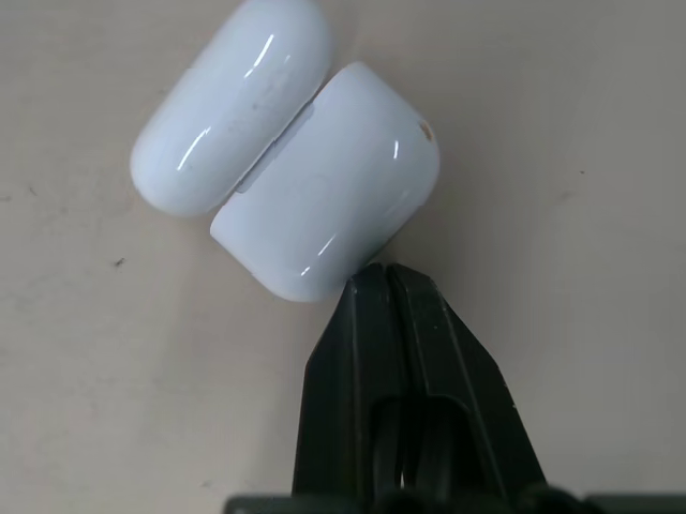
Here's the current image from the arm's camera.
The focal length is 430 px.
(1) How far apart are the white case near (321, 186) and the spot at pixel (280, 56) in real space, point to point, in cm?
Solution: 2.4
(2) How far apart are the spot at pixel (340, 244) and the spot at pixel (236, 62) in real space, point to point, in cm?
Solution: 3.8
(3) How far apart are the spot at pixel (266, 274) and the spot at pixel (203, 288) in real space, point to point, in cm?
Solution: 2.0
